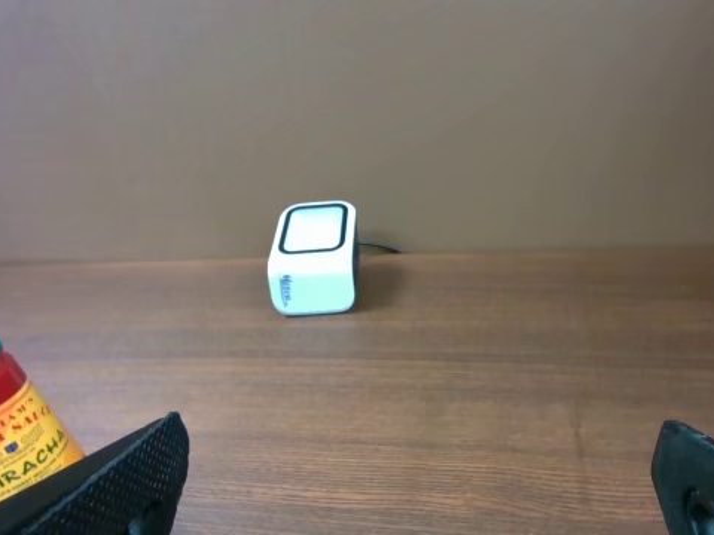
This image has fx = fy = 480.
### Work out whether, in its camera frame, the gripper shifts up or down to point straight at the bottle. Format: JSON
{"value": "down"}

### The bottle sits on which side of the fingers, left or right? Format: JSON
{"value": "left"}

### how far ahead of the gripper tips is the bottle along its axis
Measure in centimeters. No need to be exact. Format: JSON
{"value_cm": 10}

